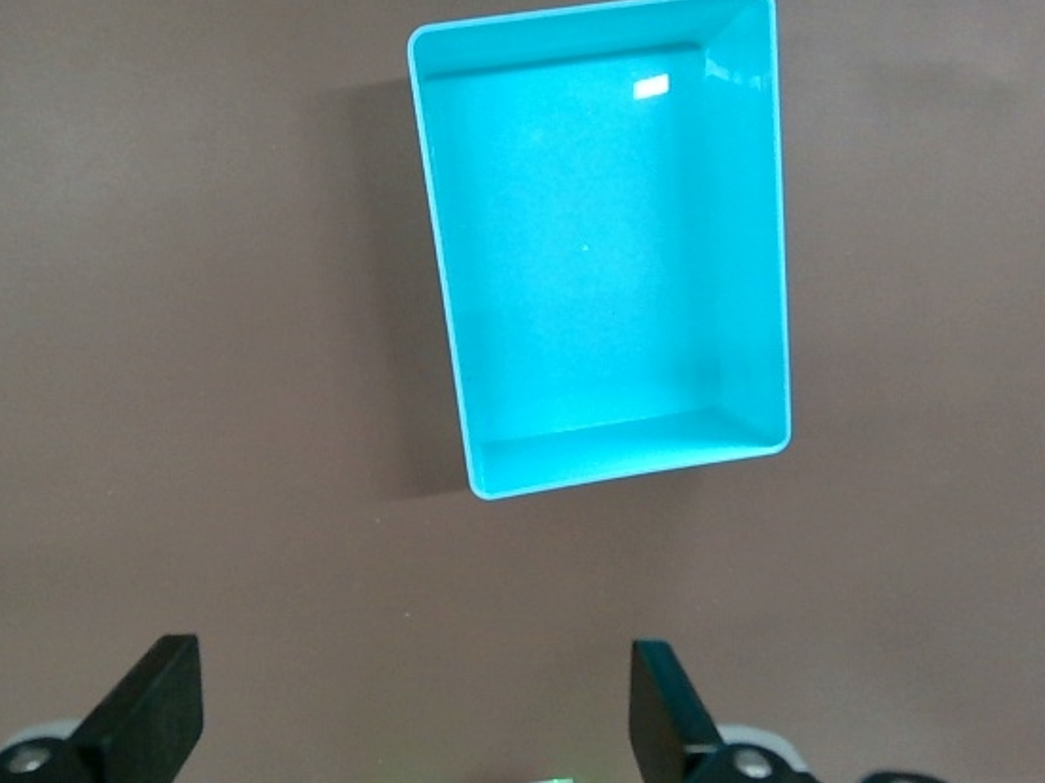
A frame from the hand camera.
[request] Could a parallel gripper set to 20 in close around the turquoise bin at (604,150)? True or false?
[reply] true
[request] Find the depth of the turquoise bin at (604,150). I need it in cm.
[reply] 58.3
